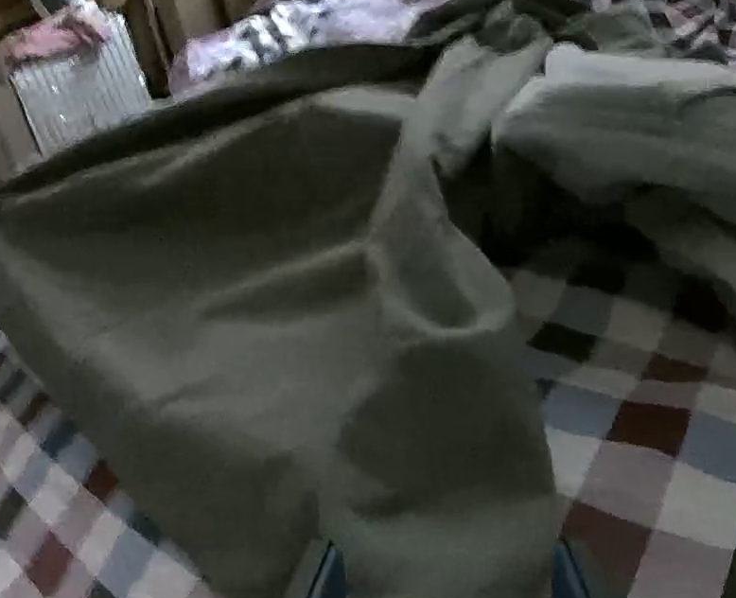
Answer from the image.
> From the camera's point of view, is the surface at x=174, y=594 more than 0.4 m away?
No
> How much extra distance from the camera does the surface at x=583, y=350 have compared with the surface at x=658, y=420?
0.054 m more distance.
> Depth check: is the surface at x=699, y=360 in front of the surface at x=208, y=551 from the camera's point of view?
No
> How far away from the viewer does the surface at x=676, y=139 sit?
Estimated at 0.178 m.
